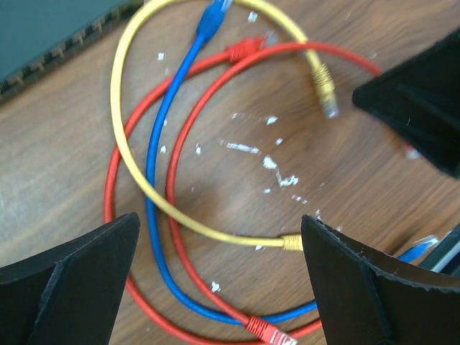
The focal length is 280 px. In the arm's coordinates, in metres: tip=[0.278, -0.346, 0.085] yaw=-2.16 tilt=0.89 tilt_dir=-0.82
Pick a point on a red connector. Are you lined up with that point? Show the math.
Red connector: pixel (267, 332)
Spot straight below the gripper: (197, 208)
Offset right in the image ≈ 0.055 m
Offset up in the image ≈ -0.098 m
Image right, in the arm's axes = (cos(yaw), sin(yaw)) = (cos(-2.16), sin(-2.16)) = (-0.556, -0.831)
Image up, in the arm's axes = (-sin(yaw), cos(yaw)) = (0.831, -0.556)
Move = offset right · image right + offset up · image up = 0.055 · (-0.556, -0.831) + (-0.098) · (0.831, -0.556) = (-0.112, 0.009) m
New position = tip + move = (0.278, -0.346) + (-0.112, 0.009) = (0.166, -0.337) m
Length of the move = √((-0.112)² + 0.009²) = 0.112 m
Lined up (within 0.02 m)? 0.112 ≥ 0.02, so no
